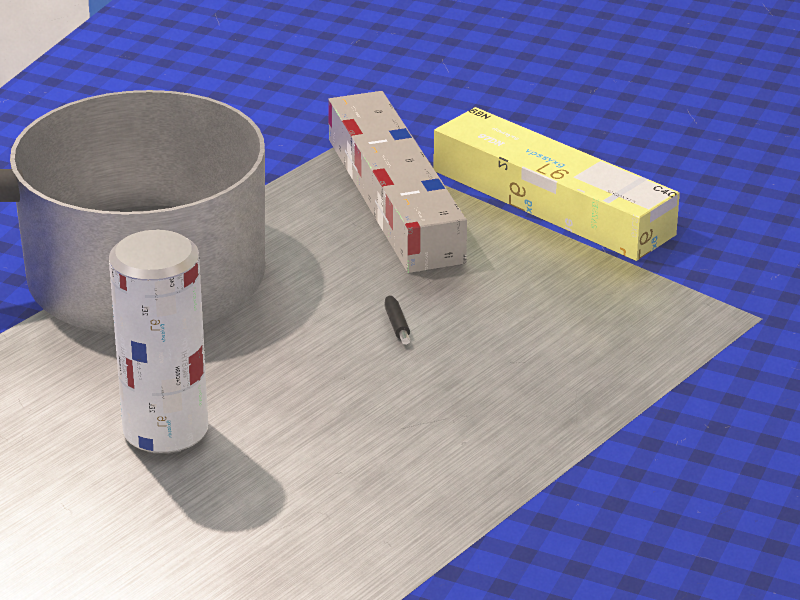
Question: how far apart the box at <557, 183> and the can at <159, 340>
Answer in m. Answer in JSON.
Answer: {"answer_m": 0.38}

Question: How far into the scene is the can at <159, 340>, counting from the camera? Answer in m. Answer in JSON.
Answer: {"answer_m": 1.33}

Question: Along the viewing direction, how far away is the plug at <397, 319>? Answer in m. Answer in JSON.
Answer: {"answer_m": 1.49}

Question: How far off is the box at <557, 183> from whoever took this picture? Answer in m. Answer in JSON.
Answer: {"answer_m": 1.59}

